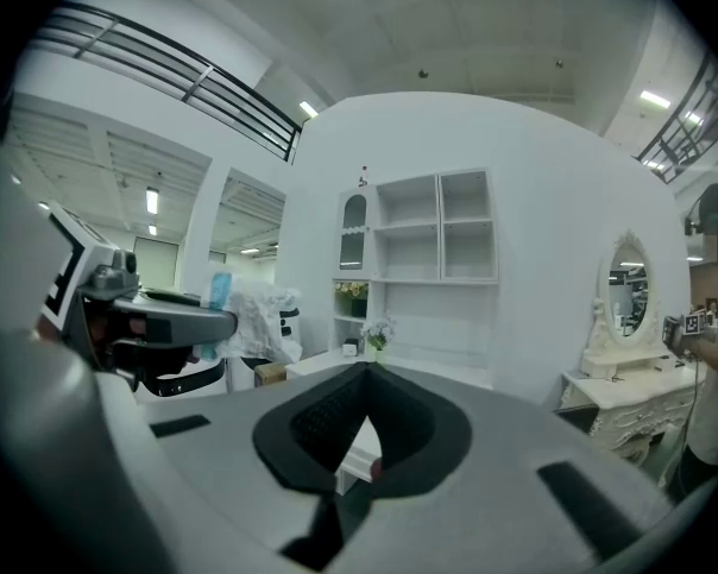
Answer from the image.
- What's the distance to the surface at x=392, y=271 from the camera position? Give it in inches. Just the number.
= 48.8
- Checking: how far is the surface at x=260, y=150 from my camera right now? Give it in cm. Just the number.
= 165.6
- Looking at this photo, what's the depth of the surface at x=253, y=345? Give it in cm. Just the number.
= 16.0
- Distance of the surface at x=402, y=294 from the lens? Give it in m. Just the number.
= 1.203
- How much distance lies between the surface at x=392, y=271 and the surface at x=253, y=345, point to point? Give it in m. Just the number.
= 1.143
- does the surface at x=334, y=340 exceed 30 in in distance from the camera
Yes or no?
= Yes.
